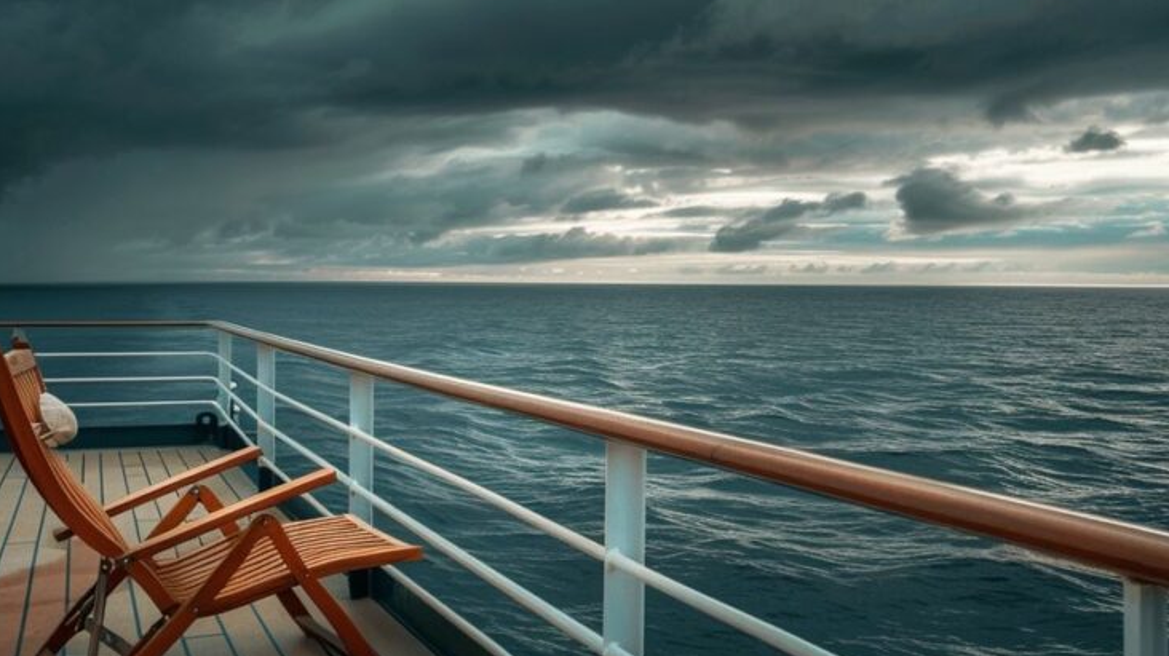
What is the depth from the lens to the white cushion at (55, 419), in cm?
315.8
